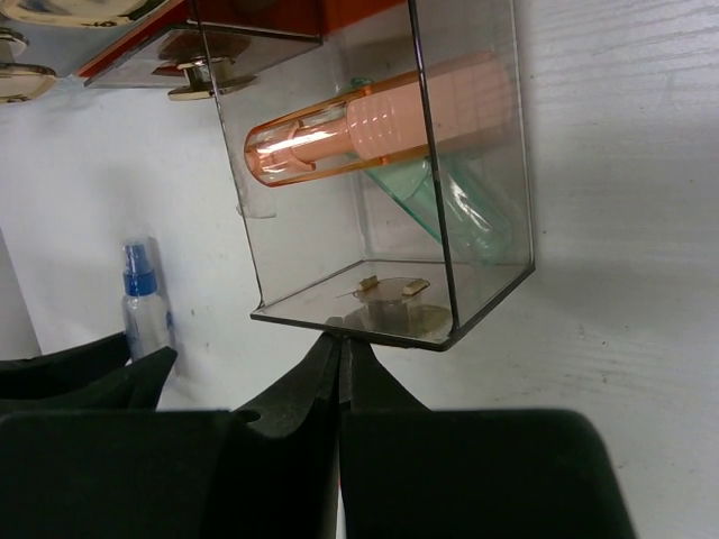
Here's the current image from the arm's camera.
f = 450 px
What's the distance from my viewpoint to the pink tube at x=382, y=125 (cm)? 13.4 cm.
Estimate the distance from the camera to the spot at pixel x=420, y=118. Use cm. 13.1 cm.
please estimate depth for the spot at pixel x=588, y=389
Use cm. 15.8 cm.
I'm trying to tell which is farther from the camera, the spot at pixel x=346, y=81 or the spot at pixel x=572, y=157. The spot at pixel x=346, y=81.
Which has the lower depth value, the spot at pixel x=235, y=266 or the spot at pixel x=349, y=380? The spot at pixel x=349, y=380.
